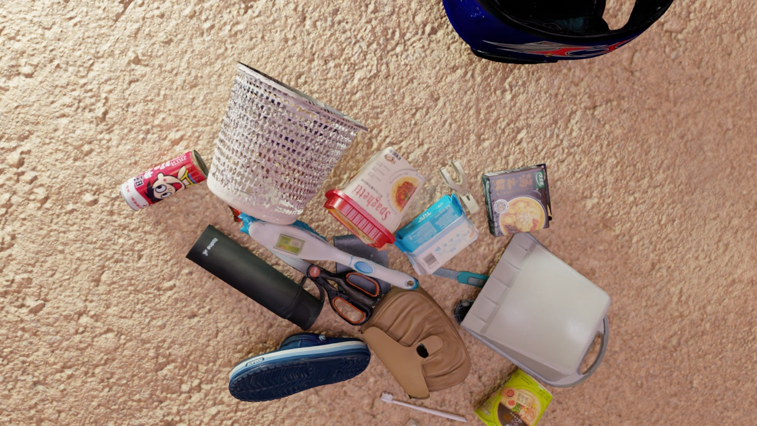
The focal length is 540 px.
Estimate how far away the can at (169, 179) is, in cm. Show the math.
Edges: (124, 199), (204, 162)
Real span parallel to the image plane ≈ 14.6 cm
Span in the image = √((204 − 124)² + (199 − 162)²) = 88 px
Depth = focal length × real span ÷ span in the image = 540 × 14.6 ÷ 88 = 89.6 cm
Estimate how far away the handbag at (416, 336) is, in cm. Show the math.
Edges: (384, 295), (456, 385)
Real span parallel to the image plane ≈ 20.7 cm
Span in the image = √((456 − 384)² + (385 − 295)²) = 115 px
Depth = focal length × real span ÷ span in the image = 540 × 20.7 ÷ 115 = 97.2 cm
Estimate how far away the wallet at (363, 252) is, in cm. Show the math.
Edges: (333, 237), (389, 291)
Real span parallel to the image plane ≈ 14.0 cm
Span in the image = √((389 − 333)² + (291 − 237)²) = 78 px
Depth = focal length × real span ÷ span in the image = 540 × 14.0 ÷ 78 = 96.9 cm
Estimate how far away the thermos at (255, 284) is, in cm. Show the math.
Edges: (196, 241), (319, 314)
Real span parallel to the image plane ≈ 24.9 cm
Span in the image = √((319 − 196)² + (314 − 241)²) = 143 px
Depth = focal length × real span ÷ span in the image = 540 × 24.9 ÷ 143 = 94.0 cm
